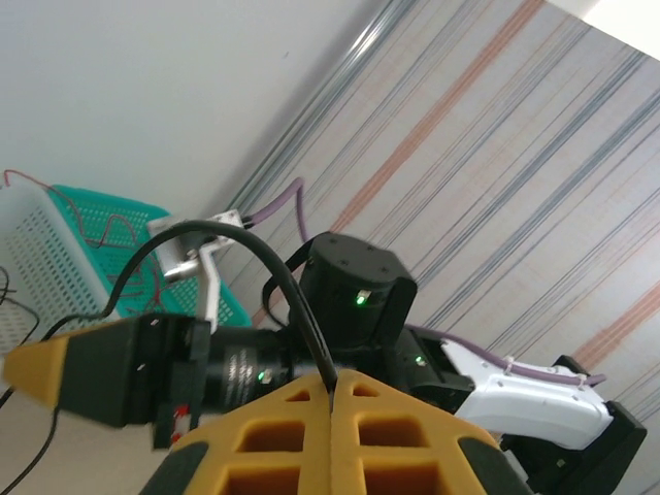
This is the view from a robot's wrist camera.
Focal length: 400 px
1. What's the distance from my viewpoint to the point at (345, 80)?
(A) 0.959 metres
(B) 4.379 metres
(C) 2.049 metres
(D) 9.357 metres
A
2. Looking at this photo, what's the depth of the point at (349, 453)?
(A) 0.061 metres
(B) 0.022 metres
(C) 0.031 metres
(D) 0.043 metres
A
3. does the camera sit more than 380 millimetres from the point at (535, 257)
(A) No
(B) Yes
B
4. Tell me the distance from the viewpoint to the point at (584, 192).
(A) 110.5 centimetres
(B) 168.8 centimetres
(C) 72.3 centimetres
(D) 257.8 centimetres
C
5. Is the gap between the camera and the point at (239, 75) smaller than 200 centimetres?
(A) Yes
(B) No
A
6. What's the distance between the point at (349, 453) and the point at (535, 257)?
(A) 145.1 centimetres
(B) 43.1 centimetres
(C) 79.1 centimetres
C
